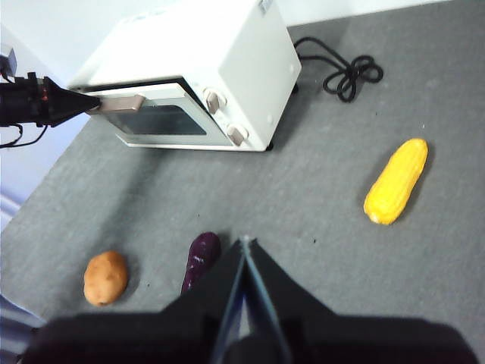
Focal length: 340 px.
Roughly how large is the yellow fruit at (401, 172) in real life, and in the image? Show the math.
Real size: about 13.1 cm
Opposite edges: (373, 221), (421, 138)
Size in the image = sqrt((421 - 373)^2 + (221 - 138)^2) = 96 px
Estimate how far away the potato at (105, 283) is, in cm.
53.6
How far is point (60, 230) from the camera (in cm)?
73.5
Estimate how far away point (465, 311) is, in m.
0.353
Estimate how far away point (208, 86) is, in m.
0.468
